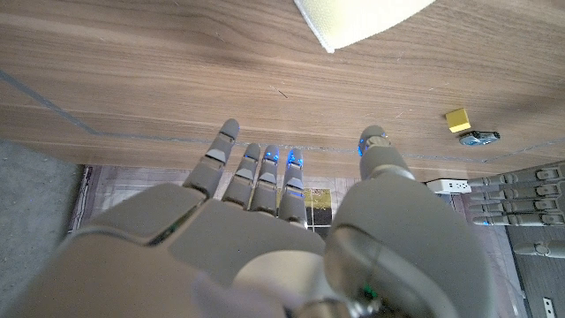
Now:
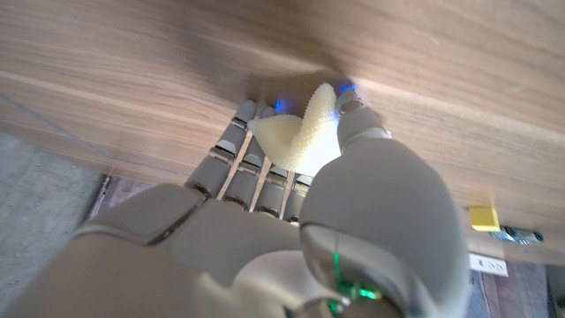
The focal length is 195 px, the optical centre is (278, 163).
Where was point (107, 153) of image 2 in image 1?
[91, 127]
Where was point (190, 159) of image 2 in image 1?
[188, 112]
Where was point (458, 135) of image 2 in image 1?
[444, 17]
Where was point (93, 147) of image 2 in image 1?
[75, 120]
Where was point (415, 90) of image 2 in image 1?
out of view
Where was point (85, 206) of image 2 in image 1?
[67, 201]
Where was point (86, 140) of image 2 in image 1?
[67, 111]
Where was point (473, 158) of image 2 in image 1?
[453, 45]
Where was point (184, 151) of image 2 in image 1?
[184, 101]
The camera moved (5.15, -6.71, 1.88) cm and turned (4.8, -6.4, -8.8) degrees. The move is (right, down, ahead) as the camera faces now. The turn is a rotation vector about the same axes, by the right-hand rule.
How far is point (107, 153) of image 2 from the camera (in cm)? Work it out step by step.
Same point in image 1: (91, 127)
Lens distortion: small
Corrected for the turn = (91, 127) rotated by (-4.8, 6.4, 8.8) degrees = (137, 123)
Shift in x = 137 − 107 = 30 px
Pixels from centre = 137 − 278 = -141 px
Depth = (focal length × move right − pixels from centre × move ahead) ÷ shift = (195 × 5.15 − (-141) × 1.88) ÷ 30 = (1004.25 − (-265.08)) ÷ 30 = 1269.33 ÷ 30 = 42.3 cm
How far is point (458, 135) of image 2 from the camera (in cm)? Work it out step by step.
Same point in image 1: (444, 17)
Lens distortion: small, but non-square pixels can throw off triangulation
Depth ≈ 16.0 cm
